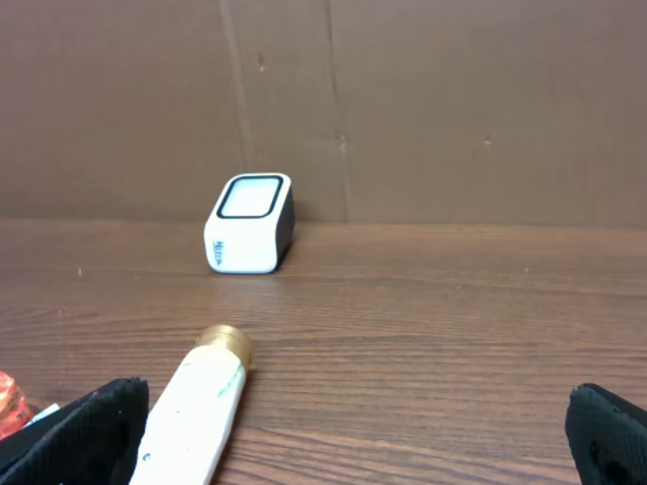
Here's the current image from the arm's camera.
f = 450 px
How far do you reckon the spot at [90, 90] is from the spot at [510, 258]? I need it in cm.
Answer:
~66.2 cm
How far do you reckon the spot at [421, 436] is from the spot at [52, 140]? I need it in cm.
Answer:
~76.2 cm
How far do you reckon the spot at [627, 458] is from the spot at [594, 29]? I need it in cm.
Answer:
~55.4 cm
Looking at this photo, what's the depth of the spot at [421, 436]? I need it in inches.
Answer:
~12.0 in
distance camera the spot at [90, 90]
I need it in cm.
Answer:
~70.6 cm
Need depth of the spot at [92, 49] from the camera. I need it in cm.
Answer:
~67.4 cm
